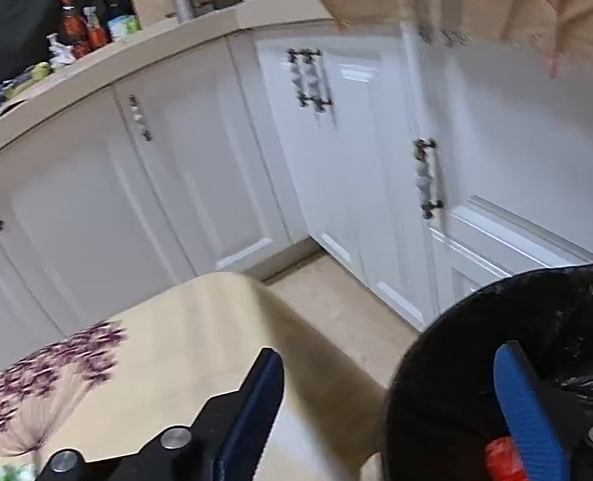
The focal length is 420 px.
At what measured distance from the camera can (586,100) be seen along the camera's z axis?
0.883 feet

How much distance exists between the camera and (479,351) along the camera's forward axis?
0.299 metres

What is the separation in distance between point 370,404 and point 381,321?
0.659 meters

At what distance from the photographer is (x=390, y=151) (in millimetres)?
607

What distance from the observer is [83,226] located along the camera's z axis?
94.5 cm

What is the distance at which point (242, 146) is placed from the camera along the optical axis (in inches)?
41.35

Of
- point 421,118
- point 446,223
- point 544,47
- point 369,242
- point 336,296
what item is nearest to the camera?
point 544,47

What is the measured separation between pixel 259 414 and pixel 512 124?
0.384 m

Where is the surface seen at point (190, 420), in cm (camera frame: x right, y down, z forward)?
(-5.8, 9.1, 19.5)

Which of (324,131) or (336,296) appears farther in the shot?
(336,296)

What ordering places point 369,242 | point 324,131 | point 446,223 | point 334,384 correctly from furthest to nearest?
point 369,242 → point 324,131 → point 446,223 → point 334,384

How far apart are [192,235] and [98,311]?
349 mm

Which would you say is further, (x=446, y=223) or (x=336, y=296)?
(x=336, y=296)

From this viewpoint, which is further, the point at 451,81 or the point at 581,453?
the point at 451,81

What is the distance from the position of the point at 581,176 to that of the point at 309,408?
0.314 m

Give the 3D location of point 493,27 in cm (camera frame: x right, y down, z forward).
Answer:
(14.0, -16.6, 25.8)

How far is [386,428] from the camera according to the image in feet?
0.775

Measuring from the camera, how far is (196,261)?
45.01 inches

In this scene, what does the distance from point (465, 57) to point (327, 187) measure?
557mm

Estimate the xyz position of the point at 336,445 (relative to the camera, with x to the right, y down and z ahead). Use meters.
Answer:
(0.015, 0.094, 0.173)

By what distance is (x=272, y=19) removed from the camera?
0.717 m

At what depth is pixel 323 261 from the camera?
4.144 ft

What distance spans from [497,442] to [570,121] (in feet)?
0.947
